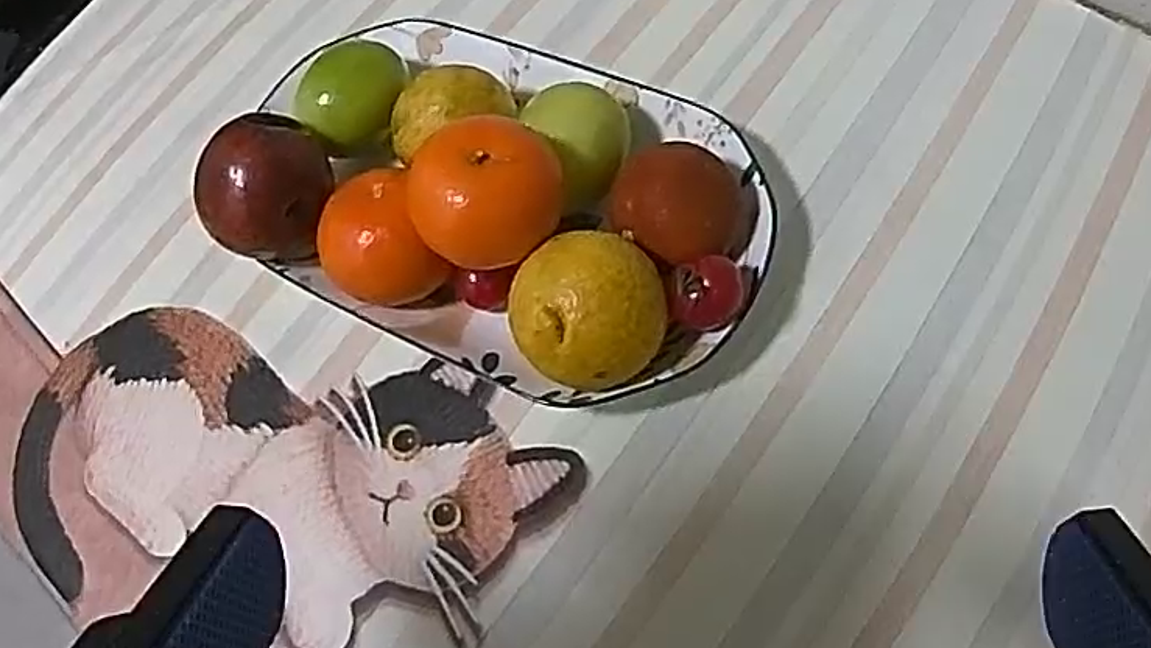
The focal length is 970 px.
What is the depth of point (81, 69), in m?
0.552
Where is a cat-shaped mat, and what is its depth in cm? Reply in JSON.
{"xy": [295, 468], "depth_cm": 40.6}
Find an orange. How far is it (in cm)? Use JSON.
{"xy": [485, 190], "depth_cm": 36.2}
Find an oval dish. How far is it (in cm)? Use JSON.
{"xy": [739, 156], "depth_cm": 42.9}
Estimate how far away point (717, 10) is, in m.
0.510
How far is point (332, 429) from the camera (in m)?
0.413
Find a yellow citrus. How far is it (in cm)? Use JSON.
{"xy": [586, 307], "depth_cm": 35.3}
